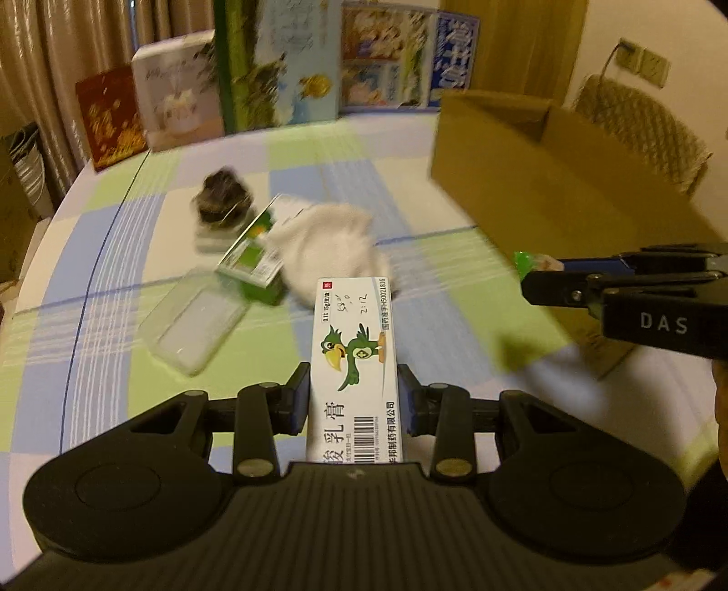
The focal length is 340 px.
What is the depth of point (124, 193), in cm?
39.4
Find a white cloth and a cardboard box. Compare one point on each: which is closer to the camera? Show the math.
White cloth: pixel (327, 241), depth ≈ 26.4 cm
Cardboard box: pixel (355, 405), depth ≈ 13.1 cm
Depths: 13.1 < 26.4
Closer: cardboard box
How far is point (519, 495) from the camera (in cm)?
4.8
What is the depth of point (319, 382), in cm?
13.7
